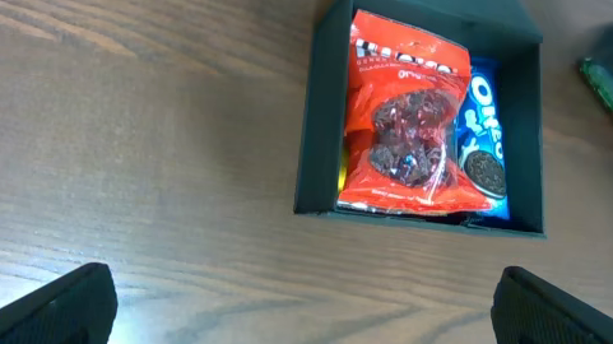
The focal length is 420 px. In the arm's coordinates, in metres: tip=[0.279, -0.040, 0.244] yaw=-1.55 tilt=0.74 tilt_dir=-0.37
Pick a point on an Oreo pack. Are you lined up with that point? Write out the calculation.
Oreo pack: at (481, 158)
Going straight down, the gripper lands at: (194, 247)
Gap right in the picture ~ 0.245 m
Gap up in the picture ~ 0.079 m
Picture right, in the arm's axes = (cos(yaw), sin(yaw)) = (cos(-1.55), sin(-1.55)) = (0.021, -1.000)
Picture up, in the arm's axes = (-sin(yaw), cos(yaw)) = (1.000, 0.021)
Move = gap right * picture right + gap up * picture up = 0.245 * (0.021, -1.000) + 0.079 * (1.000, 0.021) = (0.084, -0.243) m
Target = tip + move = (0.279, -0.040) + (0.084, -0.243) = (0.363, -0.283) m
Distance to move = sqrt(0.084**2 + (-0.243)**2) = 0.257 m
Lined up (within 0.02 m)? 0.257 >= 0.02, so no
